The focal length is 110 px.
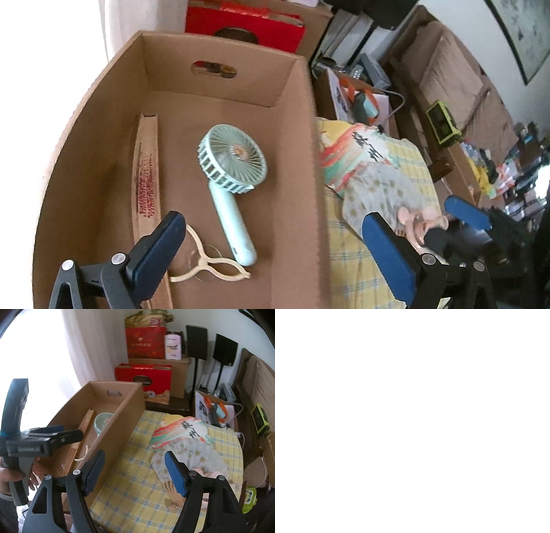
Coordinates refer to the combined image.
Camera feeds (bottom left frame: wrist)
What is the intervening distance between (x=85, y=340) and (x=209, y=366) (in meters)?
0.952

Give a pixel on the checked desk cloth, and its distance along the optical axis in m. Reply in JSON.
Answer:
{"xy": [134, 481], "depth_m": 0.234}

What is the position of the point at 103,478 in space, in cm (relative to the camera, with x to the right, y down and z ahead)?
(-7.8, 13.8, 23.3)

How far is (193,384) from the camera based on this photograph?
28.87 inches

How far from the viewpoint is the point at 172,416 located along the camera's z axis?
1.139 ft

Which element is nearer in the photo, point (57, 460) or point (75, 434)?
point (75, 434)

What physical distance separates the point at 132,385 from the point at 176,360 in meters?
0.388

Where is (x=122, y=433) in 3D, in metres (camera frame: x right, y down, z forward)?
(-0.032, 0.027, 0.271)

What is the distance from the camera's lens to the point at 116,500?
0.204m

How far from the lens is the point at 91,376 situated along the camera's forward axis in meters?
0.373

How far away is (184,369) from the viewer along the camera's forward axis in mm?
503

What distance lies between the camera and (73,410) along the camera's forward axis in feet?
1.165

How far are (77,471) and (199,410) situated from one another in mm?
625

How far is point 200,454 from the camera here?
0.235 meters

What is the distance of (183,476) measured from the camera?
0.070 meters

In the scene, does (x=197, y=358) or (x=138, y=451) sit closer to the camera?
(x=138, y=451)

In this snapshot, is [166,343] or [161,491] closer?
[161,491]

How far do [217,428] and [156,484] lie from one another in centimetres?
28.5
